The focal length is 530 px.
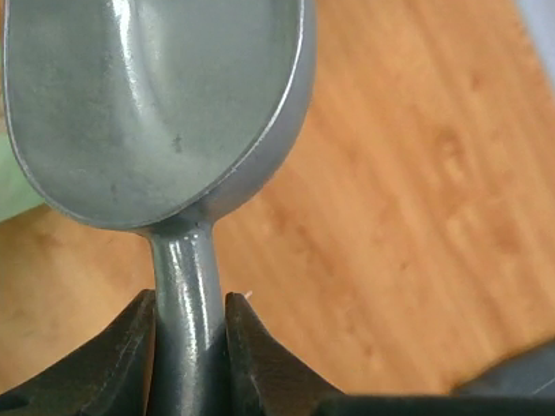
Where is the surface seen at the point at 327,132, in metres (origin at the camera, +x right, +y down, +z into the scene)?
(0.042, -0.063, 0.464)

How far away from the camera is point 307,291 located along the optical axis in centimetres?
45.1

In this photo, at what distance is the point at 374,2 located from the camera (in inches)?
19.27

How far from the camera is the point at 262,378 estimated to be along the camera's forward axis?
86mm

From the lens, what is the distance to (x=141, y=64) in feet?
0.487

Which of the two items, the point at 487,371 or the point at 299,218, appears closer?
the point at 299,218

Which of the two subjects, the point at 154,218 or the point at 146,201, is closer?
the point at 154,218

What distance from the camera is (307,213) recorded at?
45.3cm

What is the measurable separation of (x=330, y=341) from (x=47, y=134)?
372 millimetres

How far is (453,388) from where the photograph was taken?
0.526m

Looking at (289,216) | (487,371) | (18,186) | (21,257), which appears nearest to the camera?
(18,186)

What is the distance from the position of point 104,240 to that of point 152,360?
278 millimetres

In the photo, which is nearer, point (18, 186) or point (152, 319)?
point (152, 319)

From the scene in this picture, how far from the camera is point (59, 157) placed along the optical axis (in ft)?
0.424

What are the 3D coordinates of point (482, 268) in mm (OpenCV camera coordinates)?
(200, 60, 546)

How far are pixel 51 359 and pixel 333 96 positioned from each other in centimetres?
31.0

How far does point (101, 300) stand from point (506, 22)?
476mm

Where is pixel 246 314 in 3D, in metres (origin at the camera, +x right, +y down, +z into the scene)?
(-0.008, 0.025, 0.124)

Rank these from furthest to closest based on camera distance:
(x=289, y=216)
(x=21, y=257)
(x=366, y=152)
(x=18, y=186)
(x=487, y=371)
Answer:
1. (x=487, y=371)
2. (x=366, y=152)
3. (x=289, y=216)
4. (x=21, y=257)
5. (x=18, y=186)

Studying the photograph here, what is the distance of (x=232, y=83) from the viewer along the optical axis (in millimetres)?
137

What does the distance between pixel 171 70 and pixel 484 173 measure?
46.5 centimetres

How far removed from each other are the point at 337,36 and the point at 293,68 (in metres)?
0.385

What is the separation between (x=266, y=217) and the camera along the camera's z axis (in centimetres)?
43.5
